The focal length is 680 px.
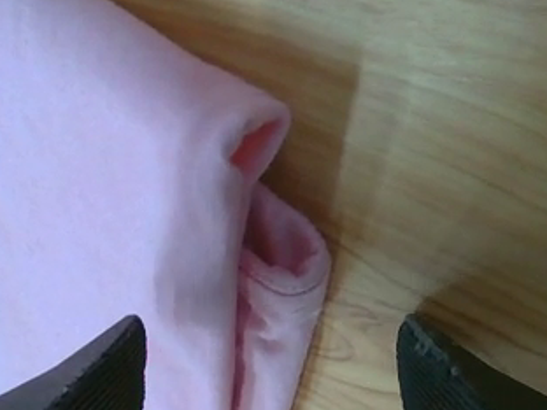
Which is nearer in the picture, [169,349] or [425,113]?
[425,113]

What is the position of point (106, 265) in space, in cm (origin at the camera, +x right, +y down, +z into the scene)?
(-4.0, 1.5, 16.2)

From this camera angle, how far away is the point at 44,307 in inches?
7.64

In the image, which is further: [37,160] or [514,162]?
[37,160]

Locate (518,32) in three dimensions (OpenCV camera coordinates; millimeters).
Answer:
(40, -28, 111)

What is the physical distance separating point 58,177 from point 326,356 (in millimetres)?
78

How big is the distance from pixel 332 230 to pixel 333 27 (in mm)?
44

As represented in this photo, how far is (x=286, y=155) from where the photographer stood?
0.490 ft

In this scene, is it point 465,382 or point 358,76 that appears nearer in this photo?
point 465,382

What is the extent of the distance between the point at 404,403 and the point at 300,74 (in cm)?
7.5

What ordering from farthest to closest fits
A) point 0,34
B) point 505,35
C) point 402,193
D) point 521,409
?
point 0,34
point 402,193
point 505,35
point 521,409

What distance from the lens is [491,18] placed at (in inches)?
4.44

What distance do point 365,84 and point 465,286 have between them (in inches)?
1.76

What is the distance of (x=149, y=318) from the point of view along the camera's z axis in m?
0.161

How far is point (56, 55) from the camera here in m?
0.147

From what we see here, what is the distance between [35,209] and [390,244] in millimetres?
92

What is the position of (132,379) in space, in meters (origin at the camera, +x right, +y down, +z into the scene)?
(-0.028, 0.035, 0.135)

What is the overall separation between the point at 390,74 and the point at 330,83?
1.3 centimetres

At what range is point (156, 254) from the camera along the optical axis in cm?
14.6

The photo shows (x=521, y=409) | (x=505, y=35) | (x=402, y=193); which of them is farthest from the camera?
(x=402, y=193)

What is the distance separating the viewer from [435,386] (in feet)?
0.388

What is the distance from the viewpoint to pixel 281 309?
151mm

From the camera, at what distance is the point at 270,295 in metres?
0.149
